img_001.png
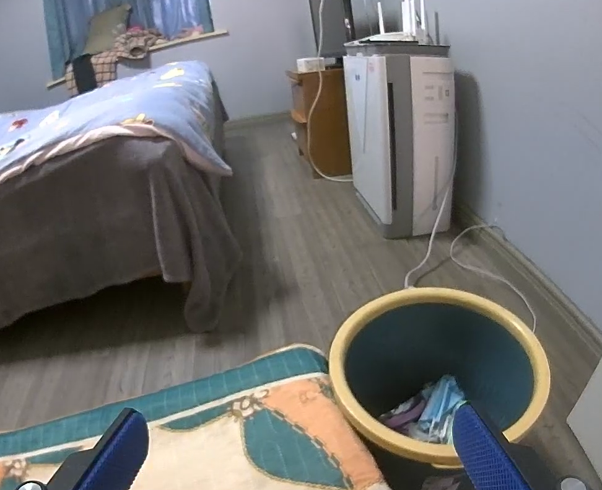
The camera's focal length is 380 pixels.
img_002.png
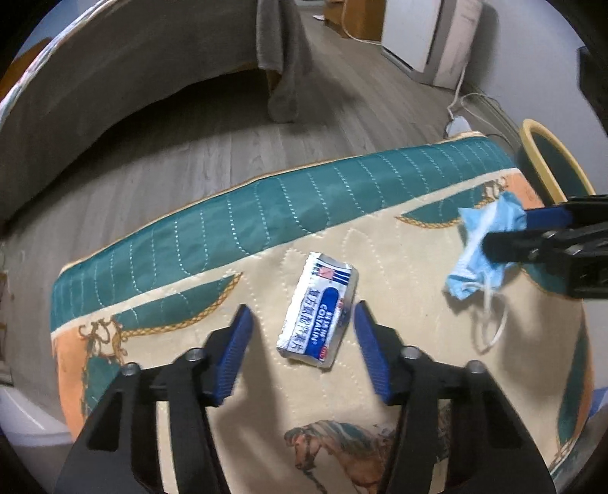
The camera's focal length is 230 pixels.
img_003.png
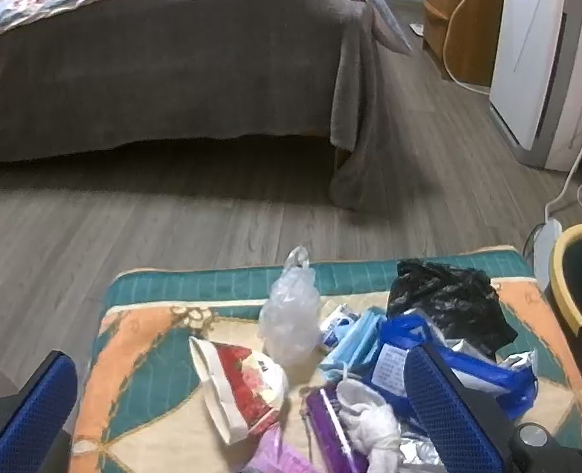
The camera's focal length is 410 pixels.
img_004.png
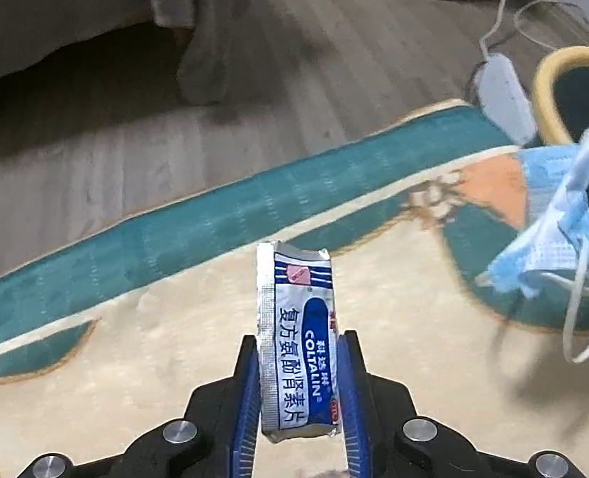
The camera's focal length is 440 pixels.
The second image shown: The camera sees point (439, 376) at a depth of 6.4 cm.
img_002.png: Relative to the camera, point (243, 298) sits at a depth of 11.9 cm.
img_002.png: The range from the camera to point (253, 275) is 12.2 cm.
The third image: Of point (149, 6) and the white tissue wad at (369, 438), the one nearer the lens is the white tissue wad at (369, 438).
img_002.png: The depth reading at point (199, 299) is 11.7 cm.
